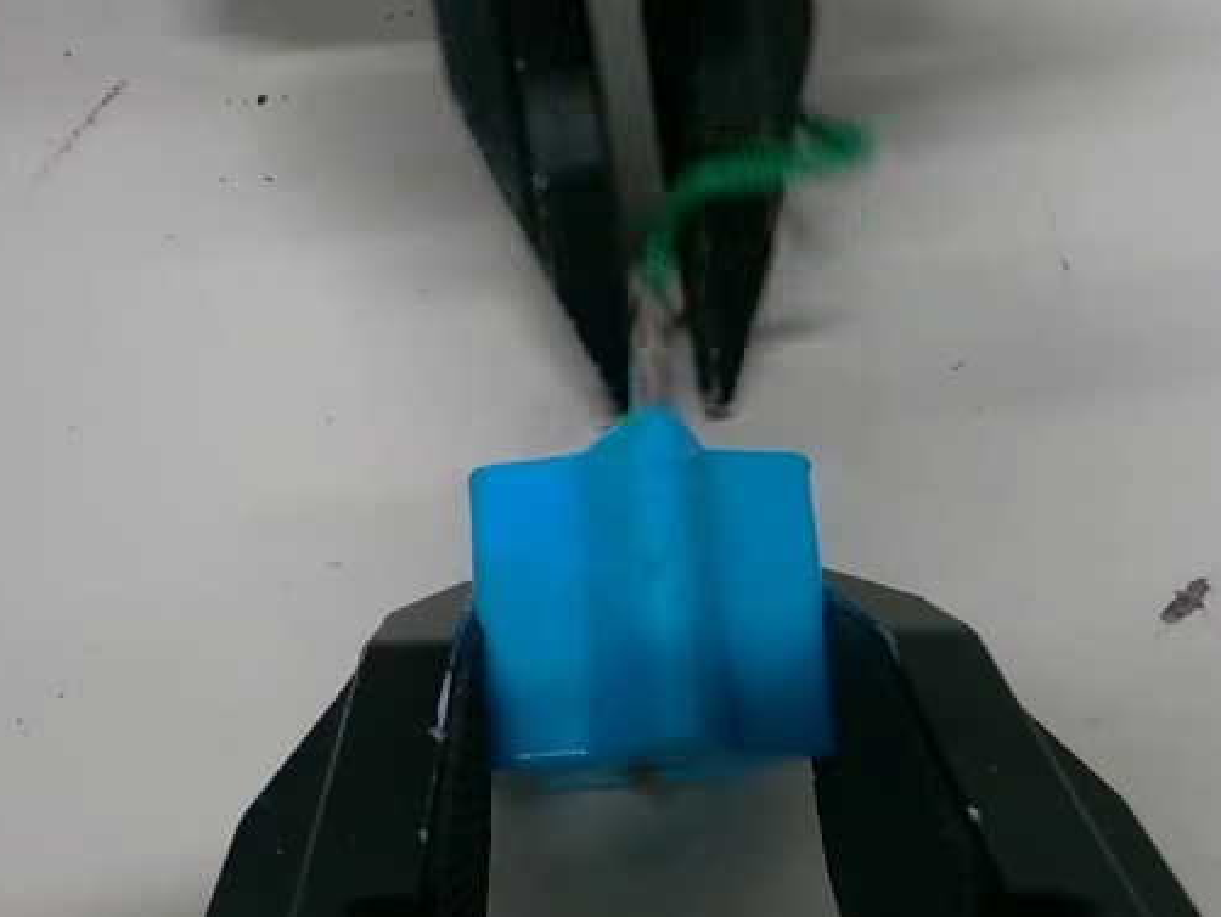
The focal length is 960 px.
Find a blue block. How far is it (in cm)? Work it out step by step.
Location: (650, 609)
Edges: (475, 606), (820, 584)
Size in pixels = sqrt((820 - 475)^2 + (606 - 584)^2) = 346 px
Physical size ≈ 3.0 cm
Depth = focal length * physical size / size in pixels = 960 * 3.0 / 346 = 8.3 cm
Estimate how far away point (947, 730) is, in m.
0.066
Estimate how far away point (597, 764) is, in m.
0.079
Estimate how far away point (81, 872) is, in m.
0.094
